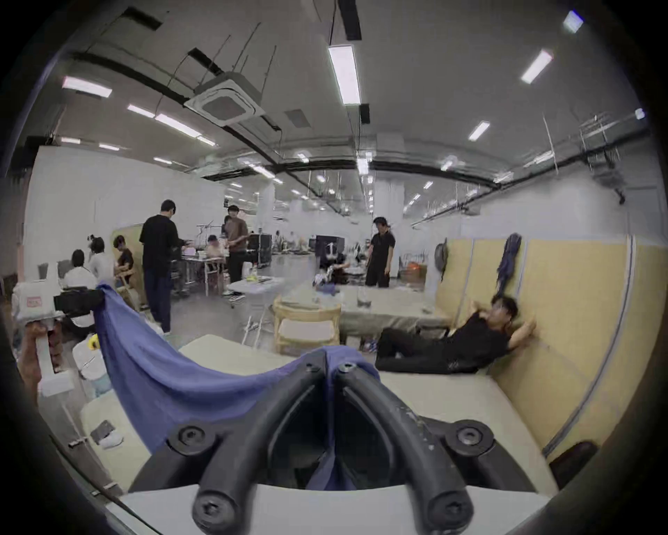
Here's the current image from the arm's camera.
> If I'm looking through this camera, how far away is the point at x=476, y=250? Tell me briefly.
Depth: 6.3 feet.
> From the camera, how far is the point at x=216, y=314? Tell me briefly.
Looks like 9.0 feet.
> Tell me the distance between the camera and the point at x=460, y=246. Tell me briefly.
Roughly 7.9 feet.
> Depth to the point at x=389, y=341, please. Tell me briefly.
The camera is 4.9 feet from the point at x=389, y=341.
